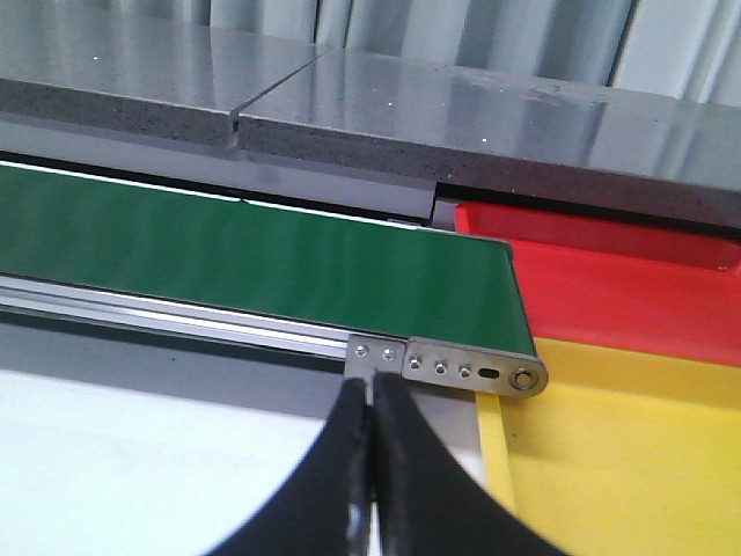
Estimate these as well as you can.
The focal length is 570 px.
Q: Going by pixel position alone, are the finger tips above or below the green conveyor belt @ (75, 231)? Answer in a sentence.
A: The finger tips appear below the green conveyor belt @ (75, 231) in the picture.
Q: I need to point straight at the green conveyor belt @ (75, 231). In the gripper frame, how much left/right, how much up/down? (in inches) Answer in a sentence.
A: To line the gripper up with the green conveyor belt @ (75, 231) in its own frame, it should move 7.9 in left and 1.7 in down.
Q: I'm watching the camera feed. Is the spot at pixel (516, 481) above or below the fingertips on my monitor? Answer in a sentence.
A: The spot at pixel (516, 481) appears below the fingertips in the 2D image.
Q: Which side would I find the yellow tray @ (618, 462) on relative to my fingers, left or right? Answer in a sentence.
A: The side of the gripper that the yellow tray @ (618, 462) is on is the right.
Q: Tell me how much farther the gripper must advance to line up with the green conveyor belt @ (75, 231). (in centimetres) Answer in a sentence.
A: The fingertips would draw even with the green conveyor belt @ (75, 231) after a forward move of 27.1 cm.
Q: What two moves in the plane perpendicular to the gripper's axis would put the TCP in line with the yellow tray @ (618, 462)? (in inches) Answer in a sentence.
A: The alignment correction needed for the yellow tray @ (618, 462) in the gripper's frame is 5.9 in right and 6.5 in down.
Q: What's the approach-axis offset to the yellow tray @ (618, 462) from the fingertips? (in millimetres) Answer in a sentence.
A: The along-axis distance from the fingertips to the yellow tray @ (618, 462) works out to 188 mm.
